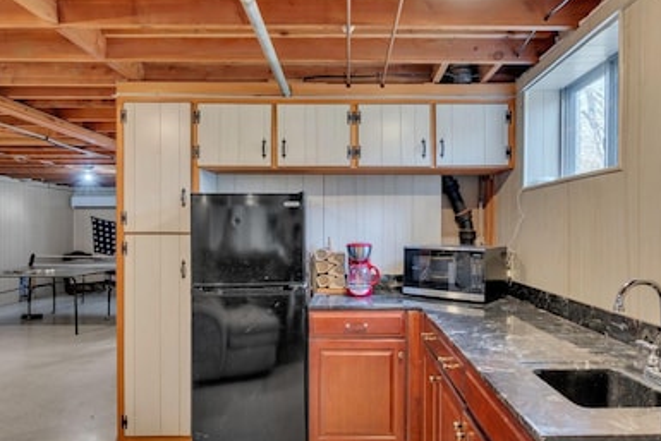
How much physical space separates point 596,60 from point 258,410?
2575mm

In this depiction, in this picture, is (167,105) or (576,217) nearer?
(576,217)

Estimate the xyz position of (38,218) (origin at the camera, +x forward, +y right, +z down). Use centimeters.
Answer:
(1005, -580, 1)

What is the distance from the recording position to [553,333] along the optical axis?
6.44 ft

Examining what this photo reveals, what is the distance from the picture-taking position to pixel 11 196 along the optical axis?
9320 millimetres

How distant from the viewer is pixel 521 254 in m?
2.82

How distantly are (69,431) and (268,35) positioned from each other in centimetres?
293

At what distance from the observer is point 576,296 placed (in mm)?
2154

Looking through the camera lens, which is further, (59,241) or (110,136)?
(59,241)

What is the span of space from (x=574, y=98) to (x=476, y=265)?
1.11 metres

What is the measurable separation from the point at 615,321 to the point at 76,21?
111 inches

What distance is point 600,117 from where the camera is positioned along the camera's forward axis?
234 cm

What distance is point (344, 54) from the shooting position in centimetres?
282

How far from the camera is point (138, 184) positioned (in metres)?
3.12

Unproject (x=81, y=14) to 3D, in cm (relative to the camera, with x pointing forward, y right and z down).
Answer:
(244, -118, -98)

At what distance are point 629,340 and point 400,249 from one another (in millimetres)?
1784

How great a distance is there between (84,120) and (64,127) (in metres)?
0.19

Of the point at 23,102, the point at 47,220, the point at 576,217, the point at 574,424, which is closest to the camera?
the point at 574,424

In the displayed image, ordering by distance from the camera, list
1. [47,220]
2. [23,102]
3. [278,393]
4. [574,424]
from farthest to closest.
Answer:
[47,220], [23,102], [278,393], [574,424]

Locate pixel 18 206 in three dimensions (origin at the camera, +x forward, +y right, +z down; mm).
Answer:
(9489, -5839, -219)

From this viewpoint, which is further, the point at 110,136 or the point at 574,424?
the point at 110,136

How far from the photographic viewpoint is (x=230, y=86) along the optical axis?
3.17m

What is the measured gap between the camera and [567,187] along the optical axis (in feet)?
7.53
